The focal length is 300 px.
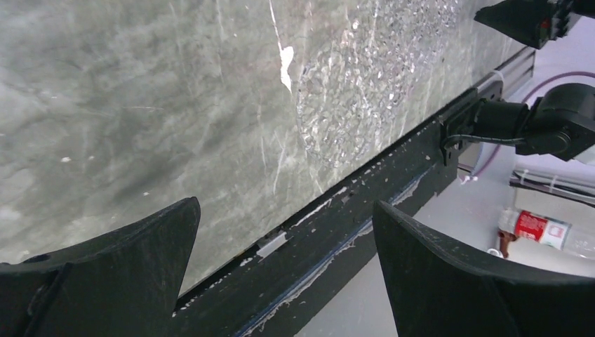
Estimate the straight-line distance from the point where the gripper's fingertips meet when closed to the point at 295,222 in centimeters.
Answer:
12.8

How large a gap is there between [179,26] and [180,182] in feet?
0.31

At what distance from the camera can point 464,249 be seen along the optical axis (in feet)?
0.28

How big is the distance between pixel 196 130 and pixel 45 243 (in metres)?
0.10

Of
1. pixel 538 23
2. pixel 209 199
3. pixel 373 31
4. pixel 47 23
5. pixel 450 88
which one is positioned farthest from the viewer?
pixel 450 88

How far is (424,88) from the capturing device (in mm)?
364

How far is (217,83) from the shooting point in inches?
7.67

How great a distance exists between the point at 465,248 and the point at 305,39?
7.69 inches

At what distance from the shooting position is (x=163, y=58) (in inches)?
6.74

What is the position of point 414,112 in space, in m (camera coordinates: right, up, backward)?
(0.141, 0.069, -0.361)

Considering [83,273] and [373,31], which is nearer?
[83,273]

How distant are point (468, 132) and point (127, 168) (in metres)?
0.45

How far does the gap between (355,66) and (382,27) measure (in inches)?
2.02

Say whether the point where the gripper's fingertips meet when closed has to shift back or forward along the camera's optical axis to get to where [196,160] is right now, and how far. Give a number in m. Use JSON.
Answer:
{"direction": "forward", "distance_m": 0.049}

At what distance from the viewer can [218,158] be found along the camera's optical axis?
0.21m

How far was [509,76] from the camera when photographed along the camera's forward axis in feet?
1.78

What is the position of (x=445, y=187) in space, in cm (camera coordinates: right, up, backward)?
(22.9, -2.6, -46.4)

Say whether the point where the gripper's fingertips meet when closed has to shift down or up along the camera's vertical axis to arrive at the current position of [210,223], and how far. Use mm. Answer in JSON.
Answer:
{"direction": "down", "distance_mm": 21}

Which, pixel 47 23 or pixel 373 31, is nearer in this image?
pixel 47 23

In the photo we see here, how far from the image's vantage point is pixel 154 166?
182mm

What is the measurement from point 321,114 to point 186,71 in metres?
0.12

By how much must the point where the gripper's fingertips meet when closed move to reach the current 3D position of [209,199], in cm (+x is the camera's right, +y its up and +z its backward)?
(-5.5, -0.3, -6.2)

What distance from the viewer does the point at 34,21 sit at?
0.13 metres

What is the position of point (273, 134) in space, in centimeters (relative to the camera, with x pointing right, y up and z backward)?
(-1.7, 2.8, -23.4)

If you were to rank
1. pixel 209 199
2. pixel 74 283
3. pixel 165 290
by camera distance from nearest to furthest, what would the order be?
pixel 74 283, pixel 165 290, pixel 209 199

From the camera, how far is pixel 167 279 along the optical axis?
0.11 m

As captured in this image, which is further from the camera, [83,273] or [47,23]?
[47,23]
